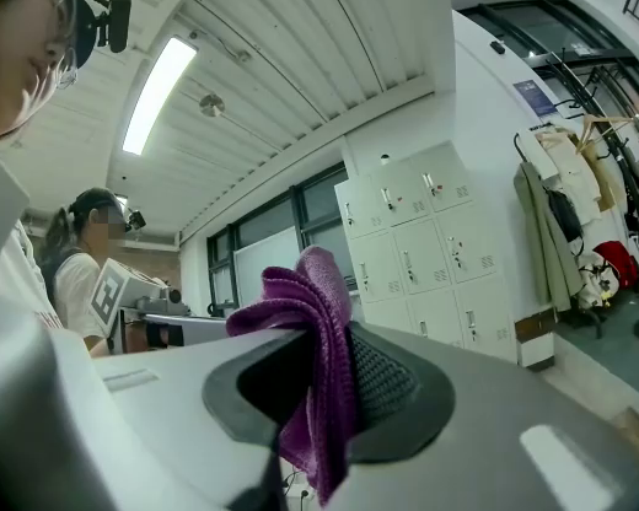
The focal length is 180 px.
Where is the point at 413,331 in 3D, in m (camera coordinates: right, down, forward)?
(0.588, 0.497, 1.076)

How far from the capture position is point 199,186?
2.568 metres

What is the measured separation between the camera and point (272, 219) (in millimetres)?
3059

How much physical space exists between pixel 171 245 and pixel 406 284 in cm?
517.3

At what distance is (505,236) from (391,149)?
1321 mm

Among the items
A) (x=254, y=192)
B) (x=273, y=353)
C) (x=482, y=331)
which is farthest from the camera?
(x=254, y=192)

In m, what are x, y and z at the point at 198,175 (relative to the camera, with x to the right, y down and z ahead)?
(-1.778, -1.111, 2.309)

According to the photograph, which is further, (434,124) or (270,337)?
(434,124)

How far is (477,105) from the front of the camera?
1.065 meters

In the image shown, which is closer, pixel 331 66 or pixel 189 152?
pixel 331 66

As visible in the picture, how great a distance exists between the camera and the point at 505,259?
106.2 centimetres

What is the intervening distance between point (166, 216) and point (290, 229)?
8.989 feet

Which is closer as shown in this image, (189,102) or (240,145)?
(189,102)

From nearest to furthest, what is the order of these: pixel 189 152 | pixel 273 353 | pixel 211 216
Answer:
1. pixel 273 353
2. pixel 189 152
3. pixel 211 216

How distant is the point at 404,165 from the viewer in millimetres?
1105

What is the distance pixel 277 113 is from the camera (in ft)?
5.348

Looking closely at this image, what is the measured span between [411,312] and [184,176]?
3.141 metres

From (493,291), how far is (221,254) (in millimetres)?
4391

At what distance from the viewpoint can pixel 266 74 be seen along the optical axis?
3.789 ft

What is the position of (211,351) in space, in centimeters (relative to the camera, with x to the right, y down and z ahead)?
(-4.5, 4.1, 7.0)

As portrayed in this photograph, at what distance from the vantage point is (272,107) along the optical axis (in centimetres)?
153.7

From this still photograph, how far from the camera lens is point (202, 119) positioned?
145.1 centimetres

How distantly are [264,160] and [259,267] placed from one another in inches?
67.43
